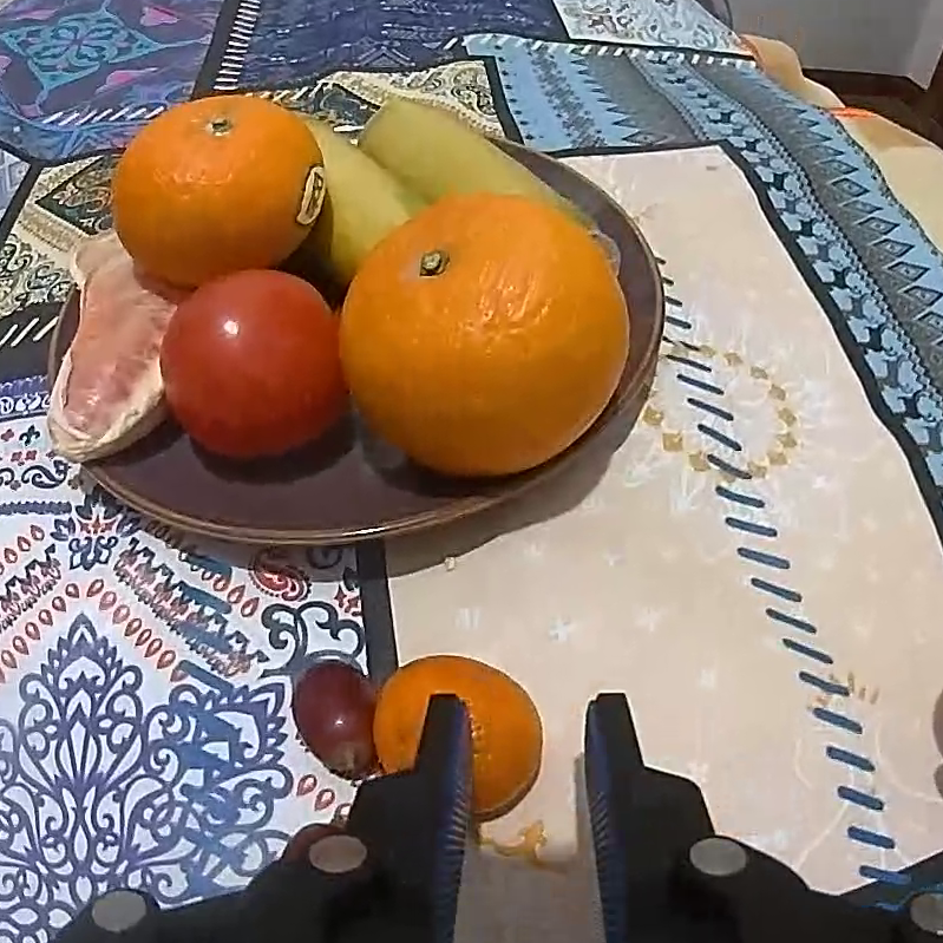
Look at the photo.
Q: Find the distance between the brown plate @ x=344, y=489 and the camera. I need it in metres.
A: 0.176
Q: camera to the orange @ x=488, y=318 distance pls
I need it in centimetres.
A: 13.8
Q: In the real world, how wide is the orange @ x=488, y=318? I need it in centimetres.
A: 6.2
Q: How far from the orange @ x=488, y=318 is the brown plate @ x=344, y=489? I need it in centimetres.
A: 6.2
